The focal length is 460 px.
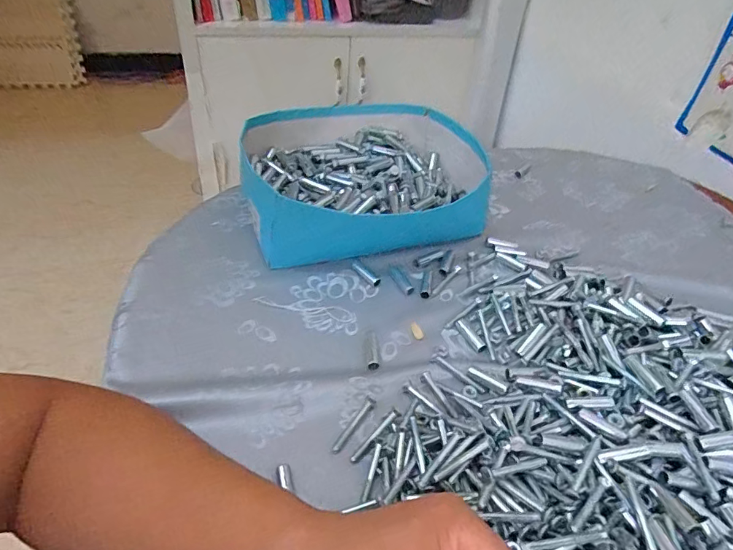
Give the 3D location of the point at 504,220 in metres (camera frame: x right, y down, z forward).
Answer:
(0.188, -0.075, 0.632)

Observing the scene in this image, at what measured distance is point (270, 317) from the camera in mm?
472

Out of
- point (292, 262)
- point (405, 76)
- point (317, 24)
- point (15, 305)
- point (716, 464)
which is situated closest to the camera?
point (716, 464)

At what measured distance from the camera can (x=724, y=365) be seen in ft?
1.440

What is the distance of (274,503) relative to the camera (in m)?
0.265

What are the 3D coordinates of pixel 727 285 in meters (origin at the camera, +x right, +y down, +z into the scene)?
(0.443, 0.012, 0.570)

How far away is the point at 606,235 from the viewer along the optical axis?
625mm

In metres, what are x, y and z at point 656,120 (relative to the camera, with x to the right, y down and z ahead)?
(0.530, -0.282, 0.849)

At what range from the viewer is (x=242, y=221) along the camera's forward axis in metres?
0.578

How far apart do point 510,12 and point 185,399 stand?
1.200 meters

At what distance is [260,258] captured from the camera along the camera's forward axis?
52.7 cm

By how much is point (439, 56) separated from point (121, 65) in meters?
1.896

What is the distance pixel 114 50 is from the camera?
7.800 ft

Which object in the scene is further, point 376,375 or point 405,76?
point 405,76

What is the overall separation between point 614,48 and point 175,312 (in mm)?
972

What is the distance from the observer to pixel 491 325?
1.582 ft

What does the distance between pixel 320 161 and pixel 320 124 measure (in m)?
0.065

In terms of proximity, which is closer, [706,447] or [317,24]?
[706,447]

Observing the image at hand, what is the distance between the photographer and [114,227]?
5.615 feet

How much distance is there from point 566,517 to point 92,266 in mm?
1600

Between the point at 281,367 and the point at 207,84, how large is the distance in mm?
1034

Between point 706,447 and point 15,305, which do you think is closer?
point 706,447

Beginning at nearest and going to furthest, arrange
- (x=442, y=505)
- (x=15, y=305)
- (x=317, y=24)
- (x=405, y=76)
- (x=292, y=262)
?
(x=442, y=505)
(x=292, y=262)
(x=317, y=24)
(x=405, y=76)
(x=15, y=305)
